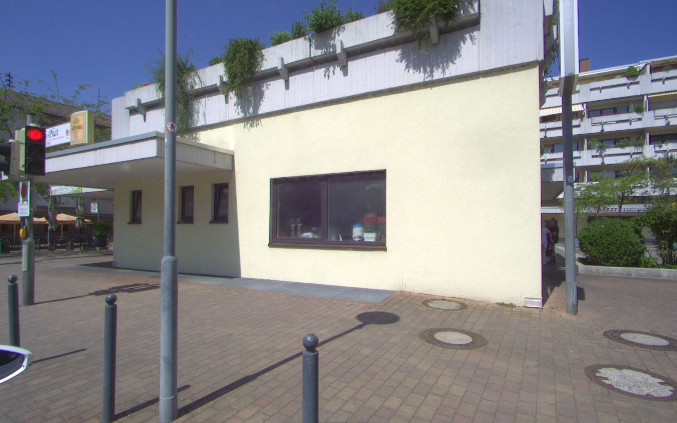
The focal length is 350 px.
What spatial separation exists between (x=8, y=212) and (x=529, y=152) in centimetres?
4142

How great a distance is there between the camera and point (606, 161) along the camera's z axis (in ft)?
96.7

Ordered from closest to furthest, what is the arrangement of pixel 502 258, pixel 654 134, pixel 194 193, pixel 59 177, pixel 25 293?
1. pixel 502 258
2. pixel 25 293
3. pixel 194 193
4. pixel 59 177
5. pixel 654 134

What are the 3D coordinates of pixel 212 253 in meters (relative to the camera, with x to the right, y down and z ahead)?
(-3.24, 0.87, 8.87)

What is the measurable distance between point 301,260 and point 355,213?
5.36ft

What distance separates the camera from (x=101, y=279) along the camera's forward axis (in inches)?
334

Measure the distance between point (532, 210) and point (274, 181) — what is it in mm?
5480

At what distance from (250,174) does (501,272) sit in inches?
236

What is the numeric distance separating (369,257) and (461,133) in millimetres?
2849

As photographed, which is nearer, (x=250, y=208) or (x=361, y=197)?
(x=361, y=197)

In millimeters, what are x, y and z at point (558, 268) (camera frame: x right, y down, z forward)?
(7440, 1648, 11717)

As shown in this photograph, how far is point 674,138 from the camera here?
98.4 feet

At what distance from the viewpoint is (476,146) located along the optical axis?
6.12 m

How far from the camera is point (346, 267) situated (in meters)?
7.24

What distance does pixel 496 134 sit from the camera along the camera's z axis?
5966 mm

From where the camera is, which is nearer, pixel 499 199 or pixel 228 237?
pixel 499 199

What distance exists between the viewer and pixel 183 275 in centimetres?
918

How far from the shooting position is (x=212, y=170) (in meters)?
9.28

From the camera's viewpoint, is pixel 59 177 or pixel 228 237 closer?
pixel 228 237

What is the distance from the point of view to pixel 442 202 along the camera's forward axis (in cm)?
636

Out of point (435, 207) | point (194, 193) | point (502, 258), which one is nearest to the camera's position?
point (502, 258)

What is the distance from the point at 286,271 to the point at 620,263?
9428mm

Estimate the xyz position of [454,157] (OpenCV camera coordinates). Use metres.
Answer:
(2.10, -1.06, 6.30)
